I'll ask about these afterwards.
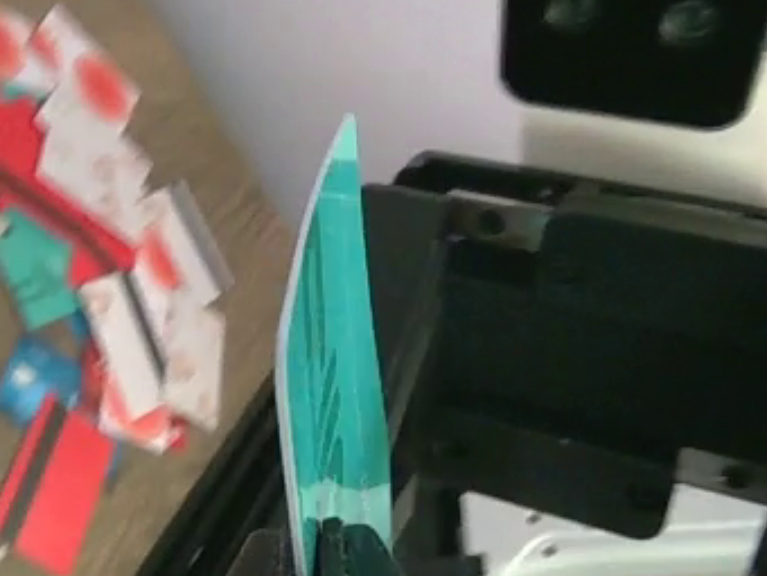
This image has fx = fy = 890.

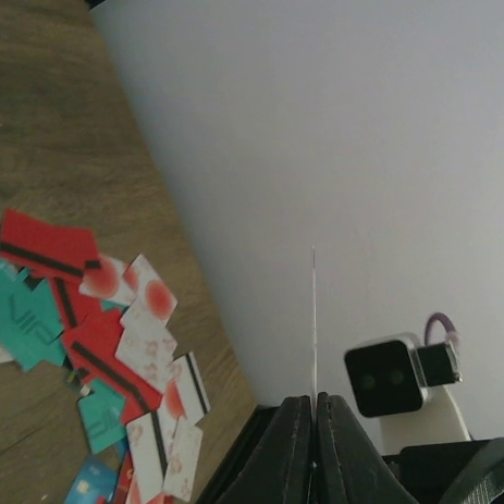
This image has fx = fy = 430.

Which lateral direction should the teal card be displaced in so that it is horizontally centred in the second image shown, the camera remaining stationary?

right

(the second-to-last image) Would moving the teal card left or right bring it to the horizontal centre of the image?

right

